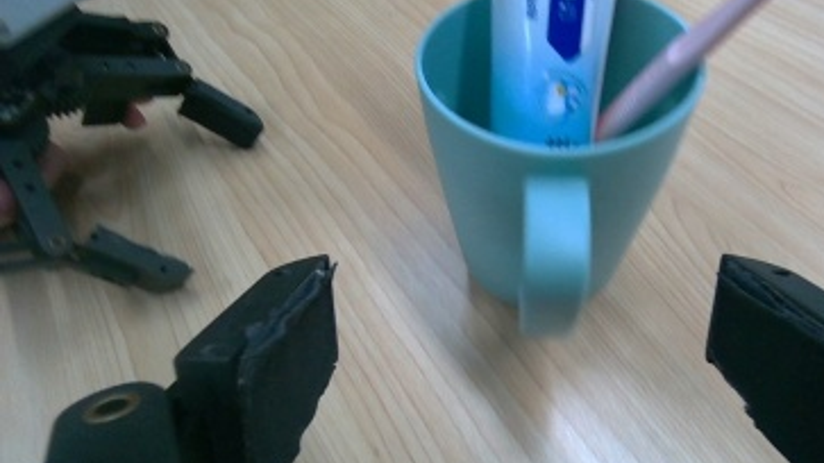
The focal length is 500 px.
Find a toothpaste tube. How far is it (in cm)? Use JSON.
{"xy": [550, 14], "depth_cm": 14.4}
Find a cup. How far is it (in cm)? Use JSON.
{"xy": [545, 203], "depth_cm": 13.0}
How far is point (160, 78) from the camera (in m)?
0.240
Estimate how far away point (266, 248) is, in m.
0.238
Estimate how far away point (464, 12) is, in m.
0.172
